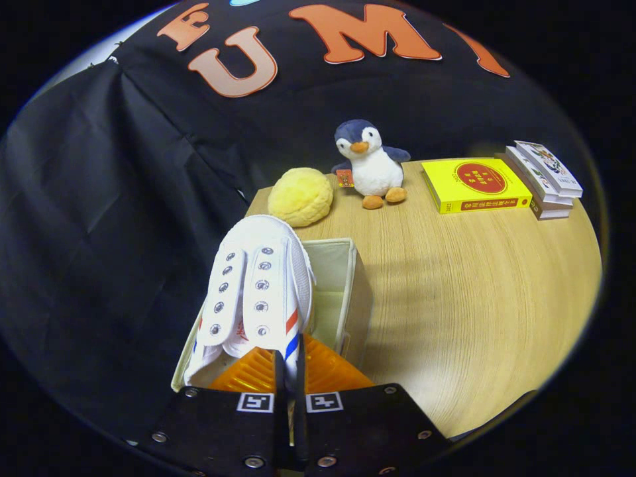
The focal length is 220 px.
Depth to the spot at pixel (252,303), please. Roughly is fine.
Roughly 0.13 metres from the viewpoint.
Depth-wise, how much farther is the spot at pixel (126,286) than the spot at pixel (263,267)? Roughly is fine.
Something like 0.41 metres.
closest to cam between the spot at pixel (139,301) and the spot at pixel (455,246)?
Closer: the spot at pixel (455,246)
camera to the spot at pixel (444,361) distance pls
Roughly is fine.
Maybe 0.23 metres.
What distance is the spot at pixel (256,258) from the camera at? Roughly is fine.
I'd estimate 0.15 metres.
